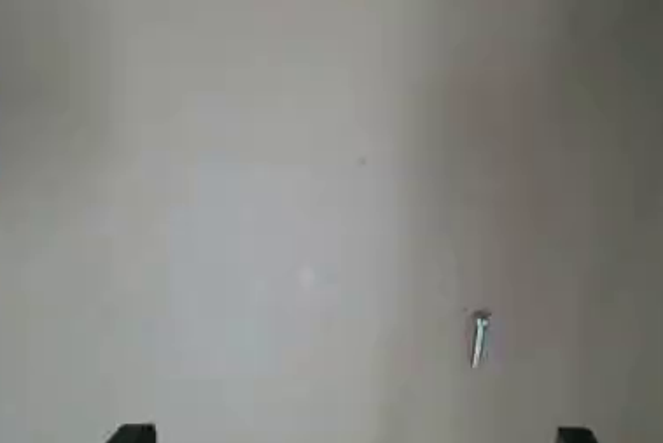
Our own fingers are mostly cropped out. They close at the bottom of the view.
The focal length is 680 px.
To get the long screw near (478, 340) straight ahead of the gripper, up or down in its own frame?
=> down
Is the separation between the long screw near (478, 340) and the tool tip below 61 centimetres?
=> yes
